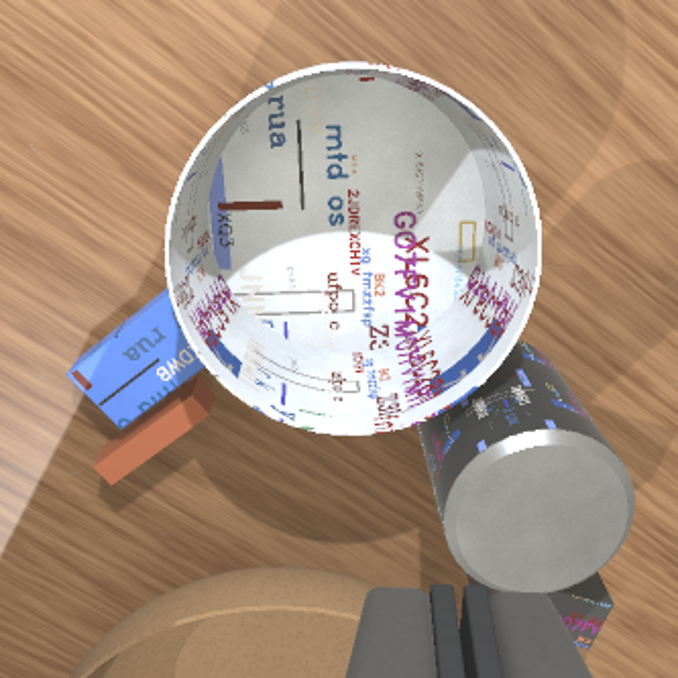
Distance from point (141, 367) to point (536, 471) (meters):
0.183
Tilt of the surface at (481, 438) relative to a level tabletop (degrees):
89
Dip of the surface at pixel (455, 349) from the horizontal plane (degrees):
85
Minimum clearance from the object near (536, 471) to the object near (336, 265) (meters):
0.009
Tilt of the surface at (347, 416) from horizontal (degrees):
89
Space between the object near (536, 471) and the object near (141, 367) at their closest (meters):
0.094
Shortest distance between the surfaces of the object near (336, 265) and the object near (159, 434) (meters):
0.037
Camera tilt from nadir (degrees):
20
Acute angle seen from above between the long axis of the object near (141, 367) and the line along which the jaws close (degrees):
38
